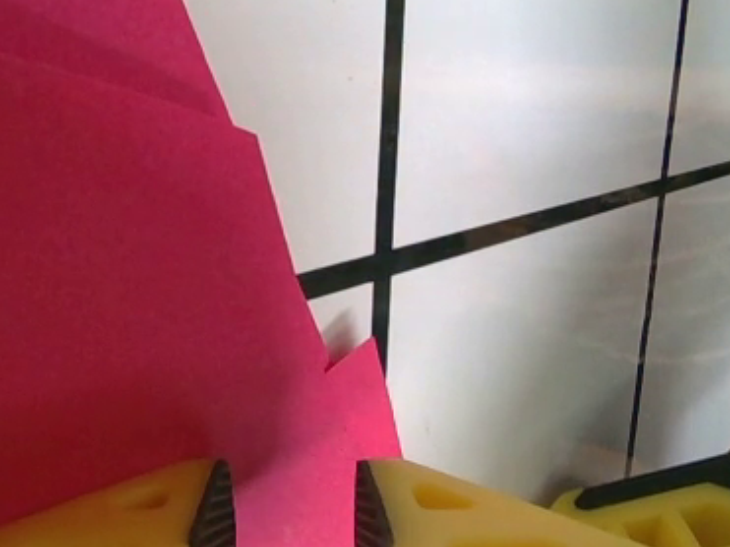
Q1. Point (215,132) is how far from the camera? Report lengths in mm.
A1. 80 millimetres

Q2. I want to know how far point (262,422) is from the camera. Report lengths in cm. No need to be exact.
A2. 10 centimetres

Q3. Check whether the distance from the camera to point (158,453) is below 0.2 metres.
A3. yes

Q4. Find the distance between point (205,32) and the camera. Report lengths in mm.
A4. 81 millimetres

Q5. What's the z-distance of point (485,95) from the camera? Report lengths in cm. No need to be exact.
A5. 12 centimetres

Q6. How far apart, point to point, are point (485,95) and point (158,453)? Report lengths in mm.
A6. 74 millimetres

